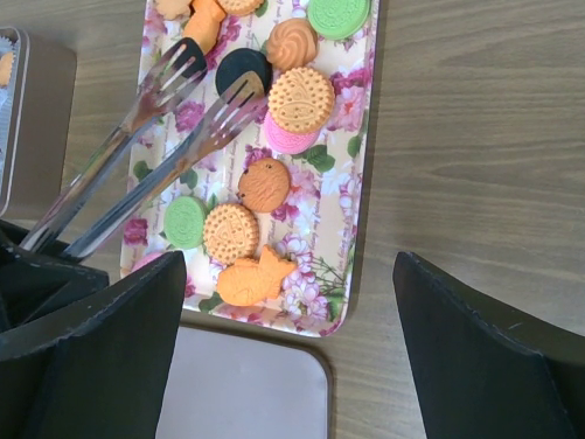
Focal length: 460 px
the point at (89, 110) distance from lens (cm): 45.3
the point at (394, 225) camera distance (cm): 31.0
the point at (105, 304) observed depth (cm): 9.9
distance between the point at (105, 304) and the point at (62, 408) (cm): 2.7
depth of the point at (464, 109) (cm): 29.2
the point at (62, 408) depth estimate (cm): 7.5
the point at (211, 136) vs the point at (526, 336) depth delta (cm): 24.5
